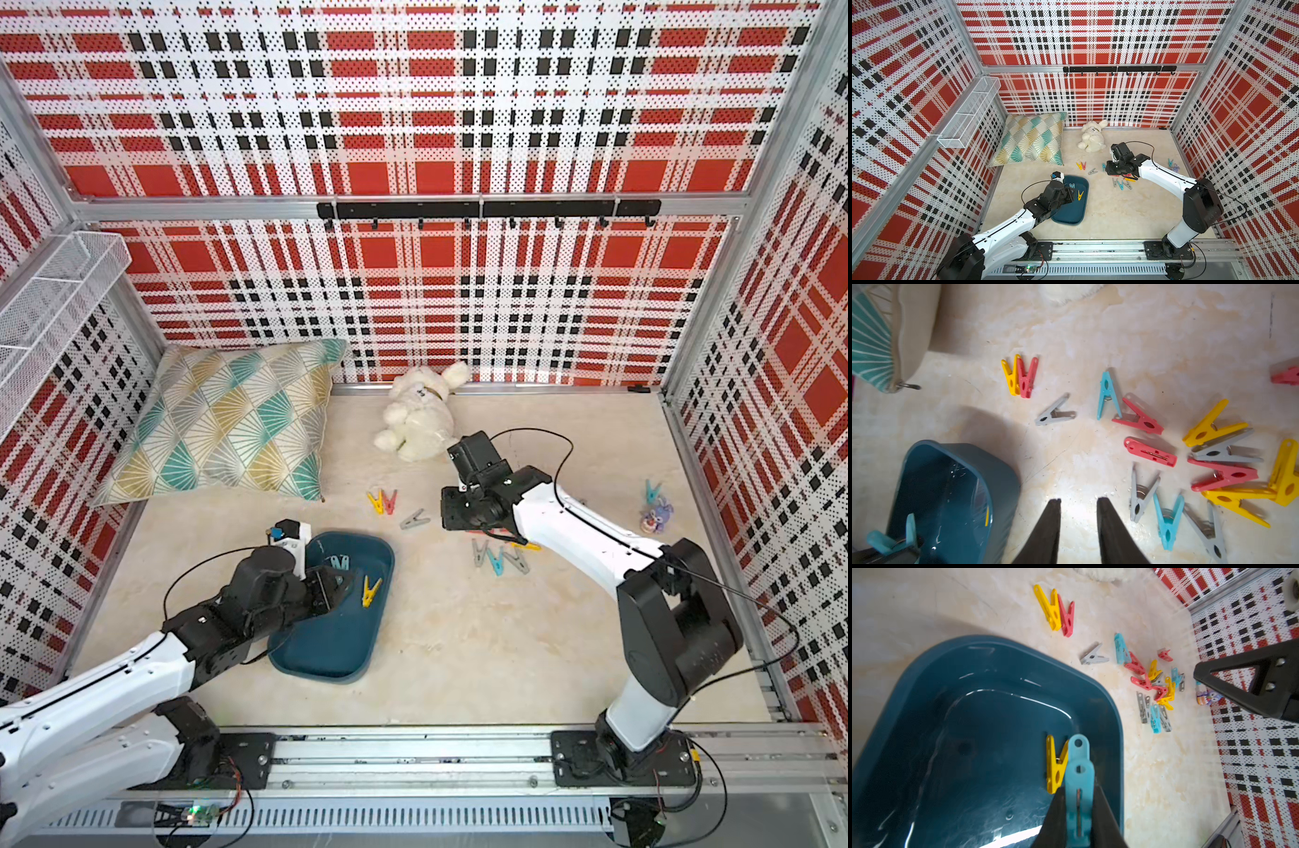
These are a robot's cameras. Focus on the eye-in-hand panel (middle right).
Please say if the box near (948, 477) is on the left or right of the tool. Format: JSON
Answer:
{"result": "left"}
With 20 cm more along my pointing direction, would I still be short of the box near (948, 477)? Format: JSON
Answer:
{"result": false}
